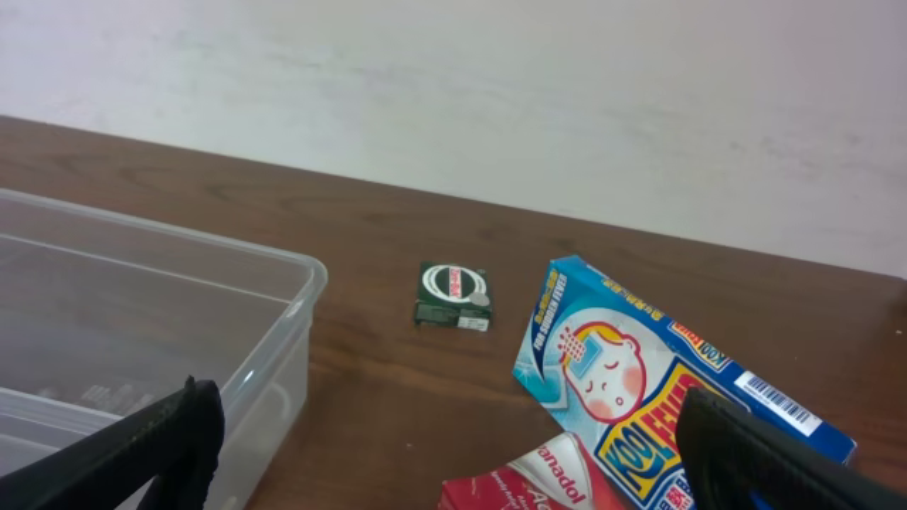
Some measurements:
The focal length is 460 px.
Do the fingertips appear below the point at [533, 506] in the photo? no
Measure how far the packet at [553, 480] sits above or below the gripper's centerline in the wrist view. down 131 millimeters
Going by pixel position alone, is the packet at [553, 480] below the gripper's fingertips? yes
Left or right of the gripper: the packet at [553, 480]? right
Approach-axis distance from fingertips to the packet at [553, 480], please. about 93 millimeters
